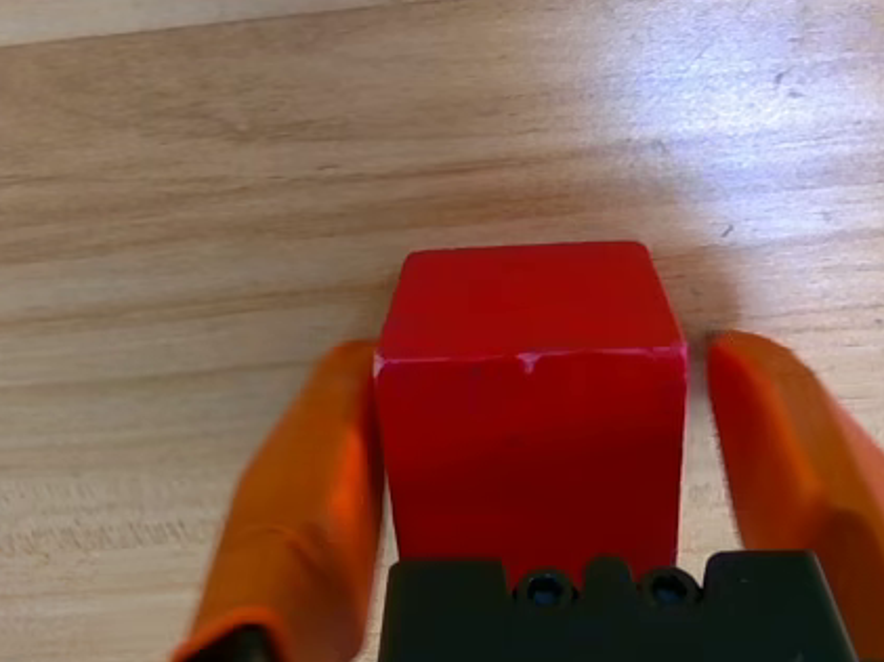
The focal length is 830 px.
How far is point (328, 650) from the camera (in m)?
0.100
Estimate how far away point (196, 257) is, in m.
0.141
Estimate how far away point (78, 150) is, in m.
0.133
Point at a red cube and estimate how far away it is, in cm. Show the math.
Pixel: (528, 419)
Opposite edges: (378, 422), (684, 407)
Span in the image = √((684 - 378)² + (422 - 407)²) = 306 px
Real span ≈ 3.9 cm
Depth = focal length × real span / span in the image = 830 × 3.9 / 306 = 10.6 cm
